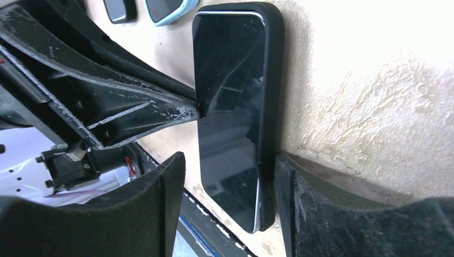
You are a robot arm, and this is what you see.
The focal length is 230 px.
(1) My fingers vs the phone case located at (274, 81): how far apart, left to right? Answer in m. Positive means right.
Solution: +0.024
(2) Tell me how much farther the gripper must advance to line up with the phone case located at (274, 81). Answer in m.
Solution: 0.014
